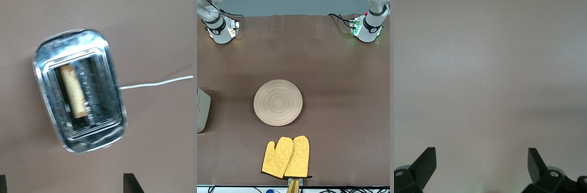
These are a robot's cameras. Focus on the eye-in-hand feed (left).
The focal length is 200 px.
What distance is the toaster at <79, 138> from the robot's fingertips? Tell me briefly.
Answer: About 25.6 centimetres from the toaster at <79, 138>.
What's the straight-line gap from fingertip to the bread at <73, 91>? Tell me briefly.
Answer: The bread at <73, 91> is 23.4 centimetres away.
